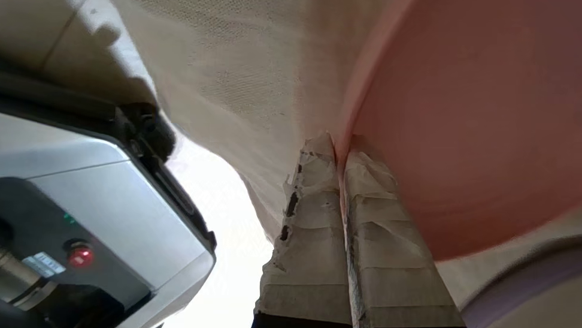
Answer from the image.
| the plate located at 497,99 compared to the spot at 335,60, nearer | spot at 335,60 |
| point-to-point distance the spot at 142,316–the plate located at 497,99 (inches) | 21.7 |
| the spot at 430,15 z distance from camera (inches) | 4.8 |
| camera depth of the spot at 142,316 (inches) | 21.8 |
